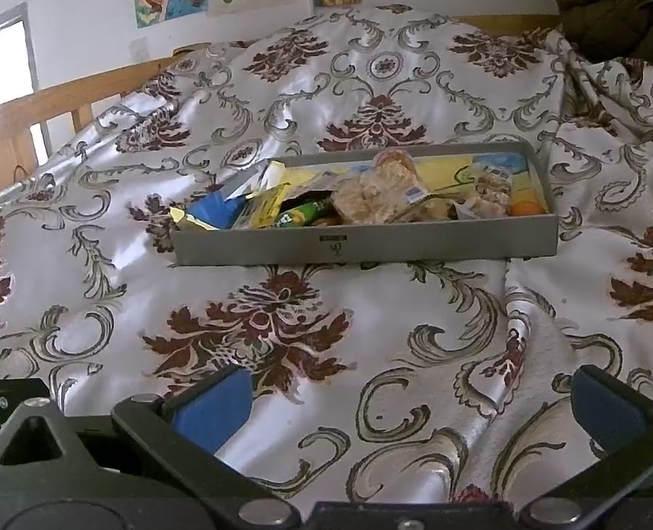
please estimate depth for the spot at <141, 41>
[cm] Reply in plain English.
Depth: 135 centimetres.
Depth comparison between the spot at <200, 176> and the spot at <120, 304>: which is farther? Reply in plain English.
The spot at <200, 176> is the farther one.
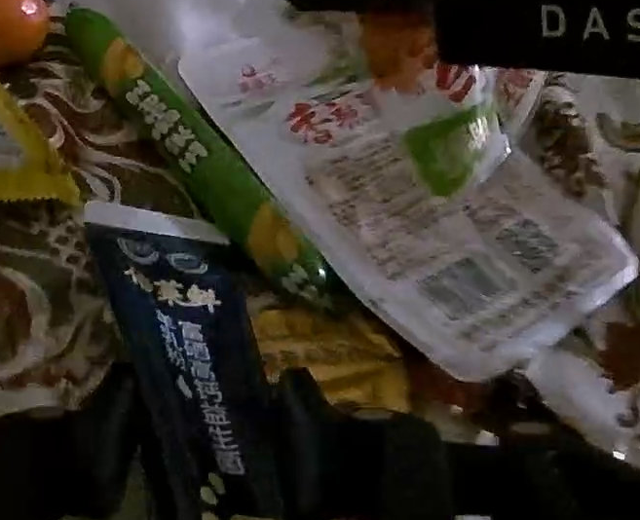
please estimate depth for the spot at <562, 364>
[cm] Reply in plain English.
Depth: 22 centimetres.
